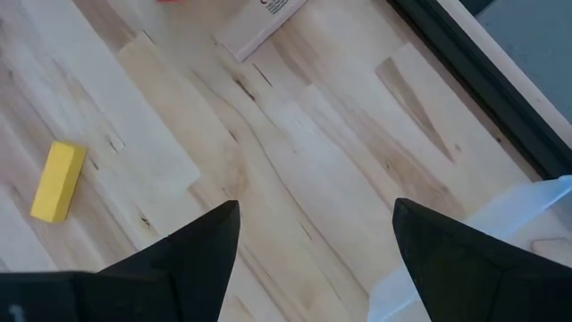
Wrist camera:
Prompt: On the image's horizontal axis, does the wood block at x=259, y=26 fall left or right of the yellow block at x=58, y=182?
Response: right

Prompt: In the photo, compared with the wood block at x=259, y=26, is the yellow block at x=58, y=182 down or up?
Response: down

